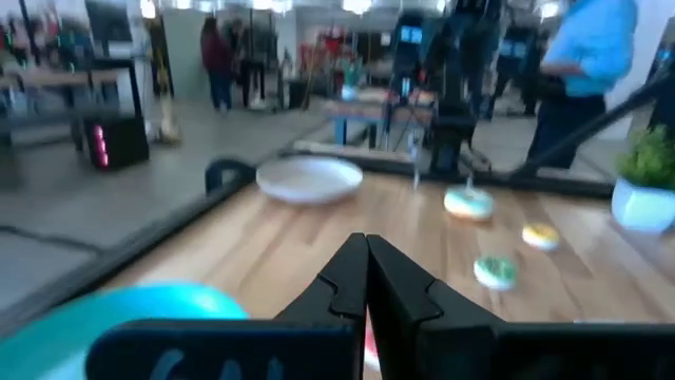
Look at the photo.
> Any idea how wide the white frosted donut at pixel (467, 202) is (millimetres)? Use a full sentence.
In reality, the white frosted donut at pixel (467, 202) is 78 millimeters wide.
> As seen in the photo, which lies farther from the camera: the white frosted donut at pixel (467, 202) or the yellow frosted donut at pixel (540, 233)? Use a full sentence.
From the camera's viewpoint, the farther of the white frosted donut at pixel (467, 202) and the yellow frosted donut at pixel (540, 233) is the white frosted donut.
